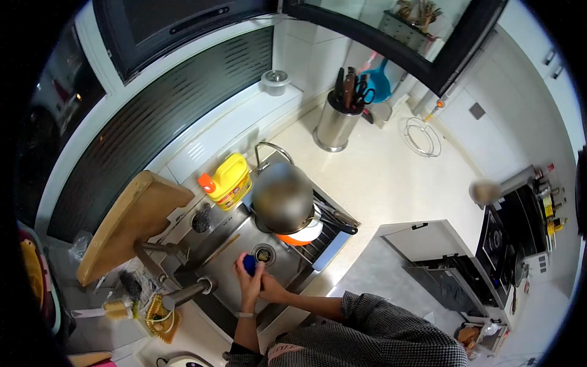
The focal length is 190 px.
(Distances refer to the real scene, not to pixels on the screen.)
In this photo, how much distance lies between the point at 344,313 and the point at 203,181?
451 mm

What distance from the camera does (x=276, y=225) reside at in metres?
0.628

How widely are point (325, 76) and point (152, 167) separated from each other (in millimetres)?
809

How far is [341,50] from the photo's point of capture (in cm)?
65.2

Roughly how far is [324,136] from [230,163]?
44.1 centimetres

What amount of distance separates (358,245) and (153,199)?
25.44 inches

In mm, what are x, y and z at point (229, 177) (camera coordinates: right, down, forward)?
(-201, -44, 484)

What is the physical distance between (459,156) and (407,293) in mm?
1289

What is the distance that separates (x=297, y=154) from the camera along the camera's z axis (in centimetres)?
75.9

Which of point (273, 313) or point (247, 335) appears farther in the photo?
point (273, 313)

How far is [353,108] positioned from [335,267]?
557mm

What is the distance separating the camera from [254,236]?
2.670ft

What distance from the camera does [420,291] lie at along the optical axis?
4.600 feet

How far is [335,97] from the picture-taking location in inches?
22.54

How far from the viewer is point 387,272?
55.61 inches

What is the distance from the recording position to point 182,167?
191.1 centimetres

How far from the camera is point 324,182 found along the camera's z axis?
0.765 m

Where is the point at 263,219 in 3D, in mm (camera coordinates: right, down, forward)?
(-145, 92, 658)

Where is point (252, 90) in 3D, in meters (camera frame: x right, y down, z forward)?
(-0.200, -0.404, 0.637)
